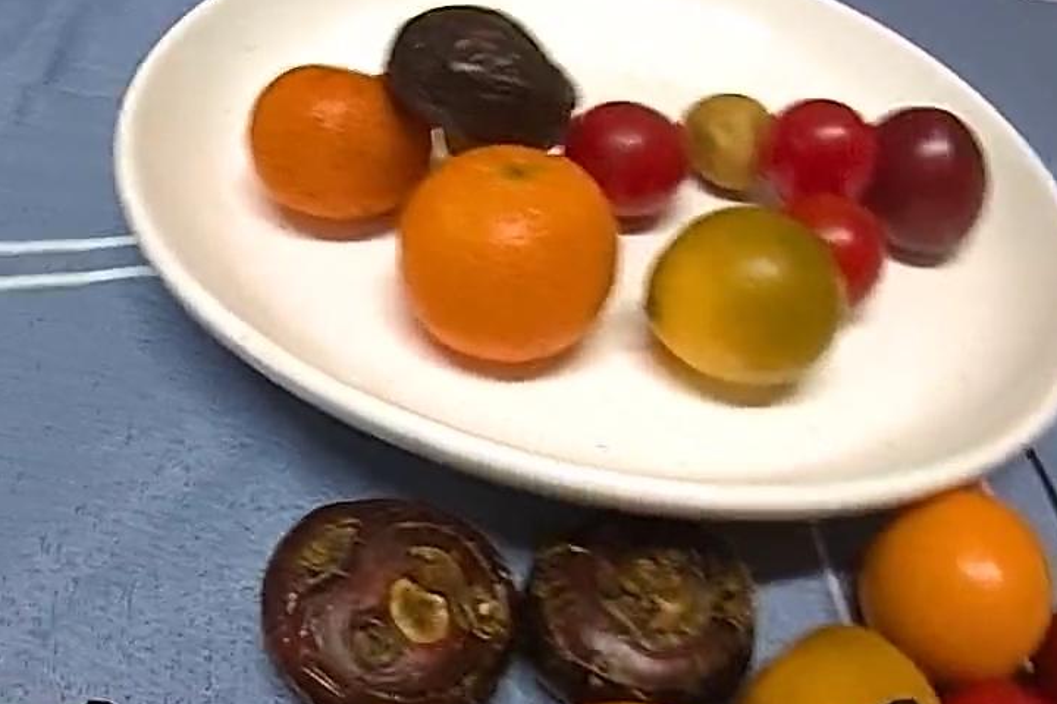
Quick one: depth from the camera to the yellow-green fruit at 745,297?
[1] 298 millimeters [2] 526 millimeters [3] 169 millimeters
[3]
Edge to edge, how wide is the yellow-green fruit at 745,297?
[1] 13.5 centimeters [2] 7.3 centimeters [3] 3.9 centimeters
[3]
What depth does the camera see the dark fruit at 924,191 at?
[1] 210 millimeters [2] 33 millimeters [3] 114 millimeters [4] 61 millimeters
[1]
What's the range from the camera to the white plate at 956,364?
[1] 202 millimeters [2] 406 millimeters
[1]
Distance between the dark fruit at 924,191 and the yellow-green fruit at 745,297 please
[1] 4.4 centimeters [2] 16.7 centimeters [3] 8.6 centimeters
[3]
